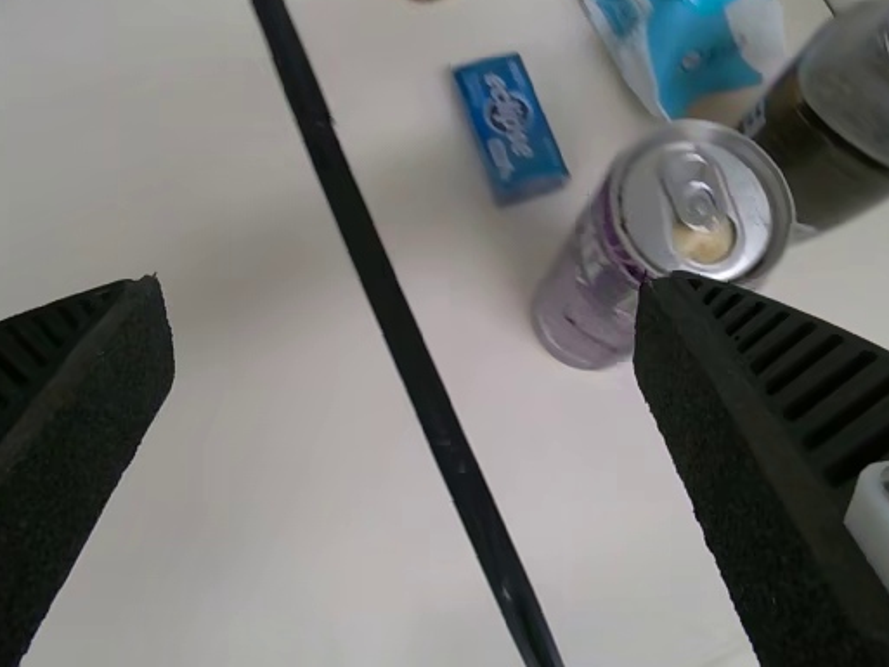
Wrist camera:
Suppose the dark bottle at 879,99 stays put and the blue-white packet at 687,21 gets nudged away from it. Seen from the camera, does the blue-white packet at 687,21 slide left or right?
left
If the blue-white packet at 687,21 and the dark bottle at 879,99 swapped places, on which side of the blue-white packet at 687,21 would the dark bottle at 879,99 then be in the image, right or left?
left
